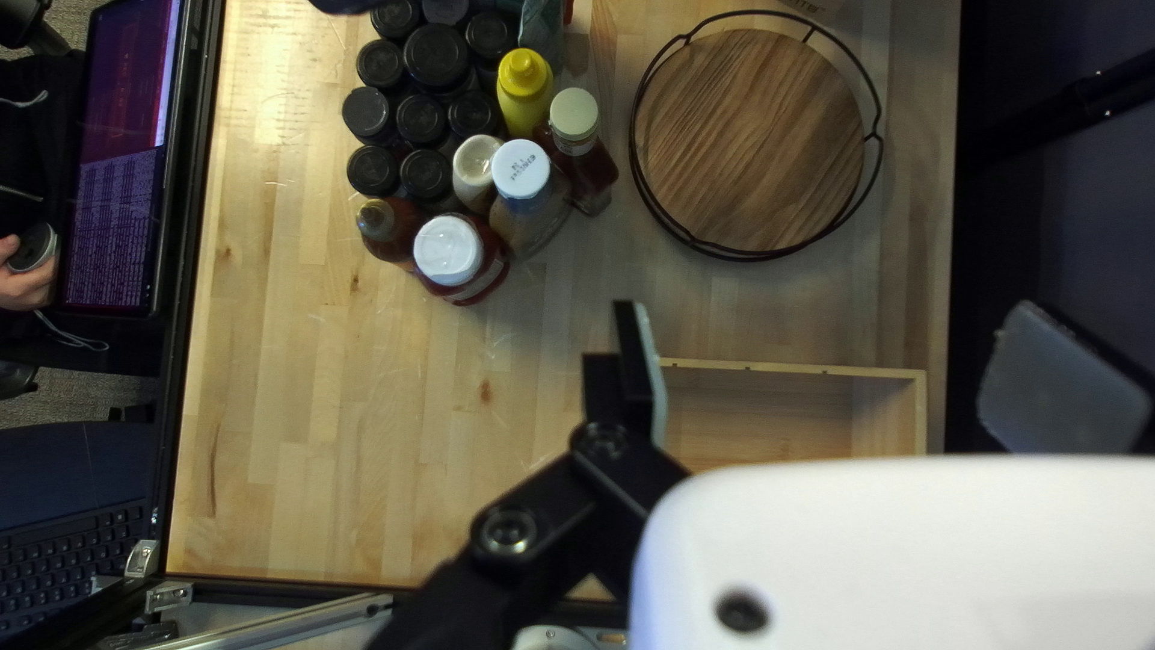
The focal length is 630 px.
Input: Tell me how far into the scene the yellow bottle sits, measured from the camera.
1: 50 centimetres
2: 24 centimetres
Output: 1: 50 centimetres
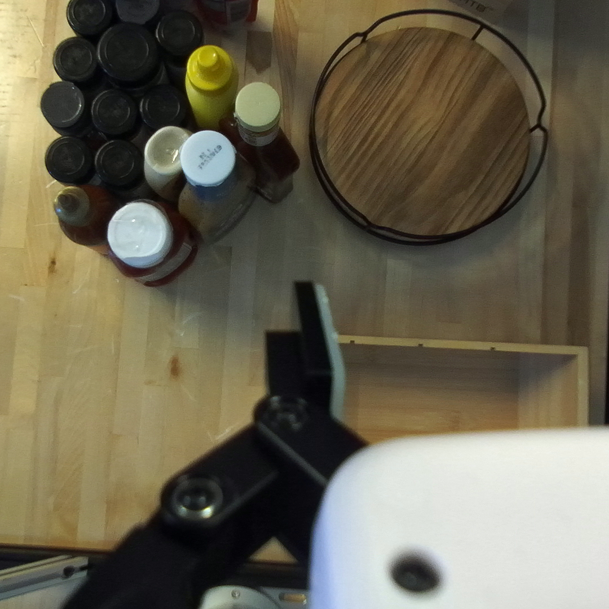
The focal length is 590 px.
Input: Tell me how far into the scene the yellow bottle sits, measured from the camera.
1: 100 centimetres
2: 71 centimetres
3: 35 centimetres
4: 50 centimetres
Output: 4: 50 centimetres
